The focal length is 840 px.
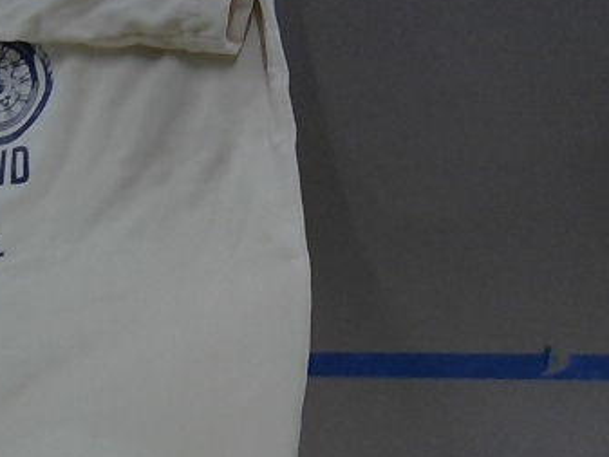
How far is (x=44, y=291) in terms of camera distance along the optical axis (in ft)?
1.02

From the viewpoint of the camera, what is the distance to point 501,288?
0.34 m

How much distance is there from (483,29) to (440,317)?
114mm

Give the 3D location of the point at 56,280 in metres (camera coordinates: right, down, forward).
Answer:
(-0.095, 0.020, 0.314)

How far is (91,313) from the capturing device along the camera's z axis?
0.991ft

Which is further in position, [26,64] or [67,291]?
[26,64]

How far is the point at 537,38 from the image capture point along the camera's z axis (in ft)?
1.10

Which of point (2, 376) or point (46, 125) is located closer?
point (2, 376)

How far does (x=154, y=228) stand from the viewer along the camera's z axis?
1.056 feet

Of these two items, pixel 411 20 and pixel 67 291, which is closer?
pixel 67 291

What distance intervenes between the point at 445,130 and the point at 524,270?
63mm

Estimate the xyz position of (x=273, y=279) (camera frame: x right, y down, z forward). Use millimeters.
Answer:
(-11, 18, 299)

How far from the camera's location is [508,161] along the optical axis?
1.102ft

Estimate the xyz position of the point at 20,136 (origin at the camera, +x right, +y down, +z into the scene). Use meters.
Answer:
(-0.118, -0.038, 0.341)

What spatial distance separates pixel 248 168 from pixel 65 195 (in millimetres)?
75

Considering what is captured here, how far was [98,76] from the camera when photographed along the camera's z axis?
0.34 m

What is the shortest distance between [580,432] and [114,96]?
23.0 centimetres

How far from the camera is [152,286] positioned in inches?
12.02

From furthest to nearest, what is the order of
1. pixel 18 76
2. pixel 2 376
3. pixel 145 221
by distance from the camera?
pixel 18 76 > pixel 145 221 > pixel 2 376

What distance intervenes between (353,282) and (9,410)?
142 mm

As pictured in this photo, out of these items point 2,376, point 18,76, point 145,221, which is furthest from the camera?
point 18,76

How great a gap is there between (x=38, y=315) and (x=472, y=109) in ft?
0.61

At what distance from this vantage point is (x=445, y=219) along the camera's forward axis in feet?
1.11
